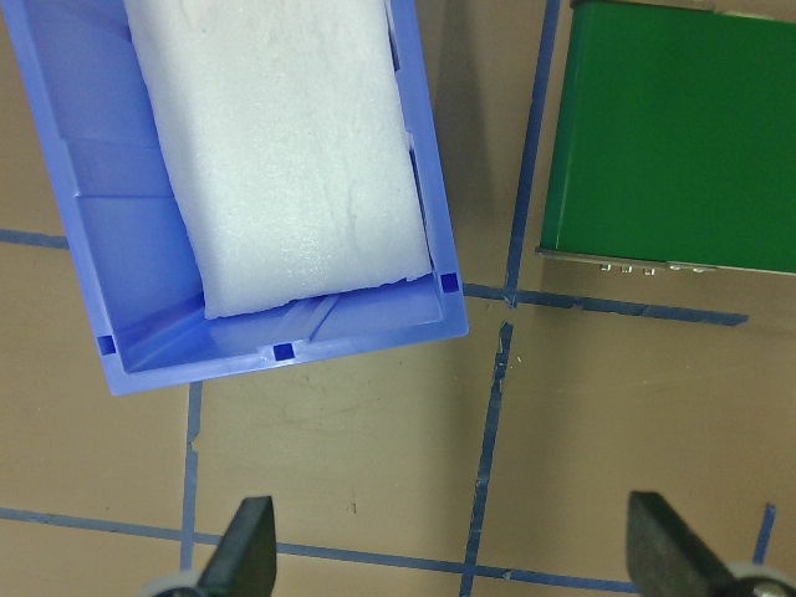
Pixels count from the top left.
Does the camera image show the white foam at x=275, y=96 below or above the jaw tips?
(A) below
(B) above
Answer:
(B) above
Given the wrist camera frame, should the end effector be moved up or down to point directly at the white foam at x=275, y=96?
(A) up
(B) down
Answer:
(A) up
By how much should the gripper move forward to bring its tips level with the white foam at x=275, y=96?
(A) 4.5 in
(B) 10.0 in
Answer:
(B) 10.0 in
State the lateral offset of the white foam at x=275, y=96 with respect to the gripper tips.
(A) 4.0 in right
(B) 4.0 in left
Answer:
(B) 4.0 in left
